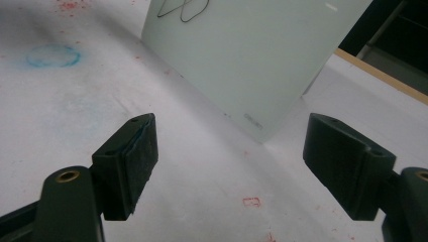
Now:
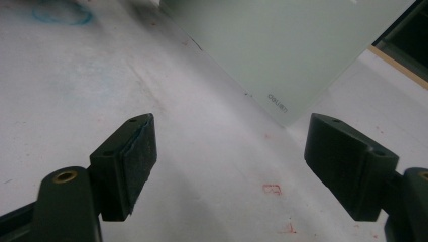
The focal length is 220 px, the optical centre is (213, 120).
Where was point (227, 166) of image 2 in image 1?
[208, 184]
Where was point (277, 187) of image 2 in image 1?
[256, 199]
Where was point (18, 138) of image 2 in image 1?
[15, 176]
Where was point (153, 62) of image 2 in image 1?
[138, 93]
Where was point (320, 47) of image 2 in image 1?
[283, 69]
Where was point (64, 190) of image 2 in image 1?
on the gripper
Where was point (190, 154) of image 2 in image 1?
[173, 176]
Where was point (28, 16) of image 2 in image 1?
[23, 63]
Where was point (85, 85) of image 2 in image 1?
[75, 121]
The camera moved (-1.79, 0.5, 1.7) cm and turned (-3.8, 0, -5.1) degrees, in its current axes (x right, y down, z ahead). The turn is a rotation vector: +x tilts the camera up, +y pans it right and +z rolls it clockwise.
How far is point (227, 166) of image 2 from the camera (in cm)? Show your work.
Same point in image 1: (208, 184)
Lens distortion: small
Corrected for the turn = (208, 184) rotated by (3.8, 0, 5.1) degrees = (203, 168)
Disparity in x = 203 − 227 = -24 px
Pixels from centre = 203 − 213 = -10 px
Depth = (focal length × move right − pixels from centre × move ahead) / disparity = (220 × (-1.79) − (-10) × 1.7) / (-24) = (-393.8 − (-17)) / (-24) = -376.8 / (-24) = 15.7 cm
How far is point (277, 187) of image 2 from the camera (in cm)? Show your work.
Same point in image 1: (256, 199)
Lens distortion: small
Corrected for the turn = (256, 199) rotated by (3.8, 0, 5.1) degrees = (249, 186)
Disparity in x = 249 − 277 = -28 px
Pixels from centre = 249 − 213 = 36 px
Depth = (focal length × move right − pixels from centre × move ahead) / disparity = (220 × (-1.79) − 36 × 1.7) / (-28) = (-393.8 − 61.2) / (-28) = -455 / (-28) = 16.2 cm
